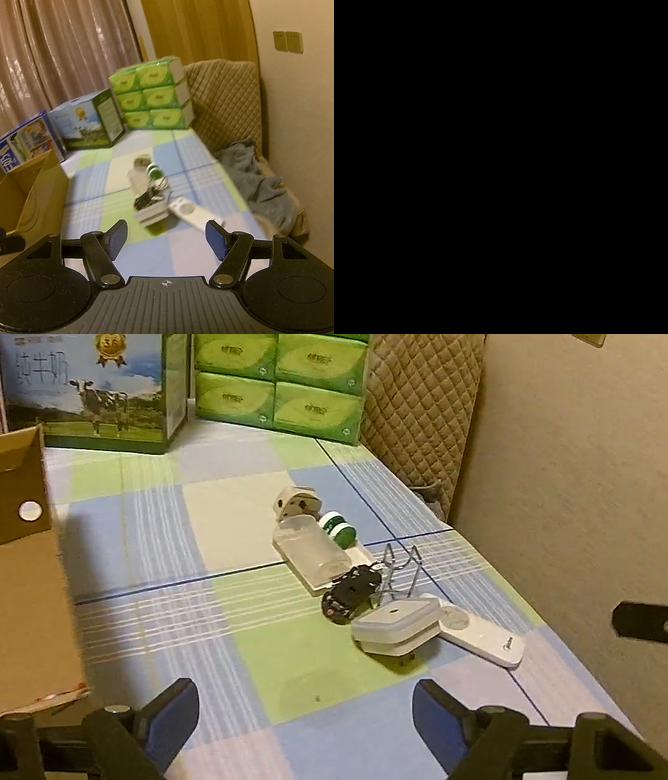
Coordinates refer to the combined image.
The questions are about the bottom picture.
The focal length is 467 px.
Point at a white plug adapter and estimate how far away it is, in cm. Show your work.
Pixel: (296, 503)
Endpoints: (274, 504), (320, 500)
Size in the image = √((320 − 274)² + (504 − 500)²) = 46 px
Real size ≈ 5.1 cm
Distance = focal length × real size / size in the image = 467 × 5.1 / 46 = 51.8 cm
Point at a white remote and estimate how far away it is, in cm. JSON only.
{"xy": [480, 636], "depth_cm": 41.3}
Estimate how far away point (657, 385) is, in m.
0.62
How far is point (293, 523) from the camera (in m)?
0.48
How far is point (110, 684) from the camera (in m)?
0.34
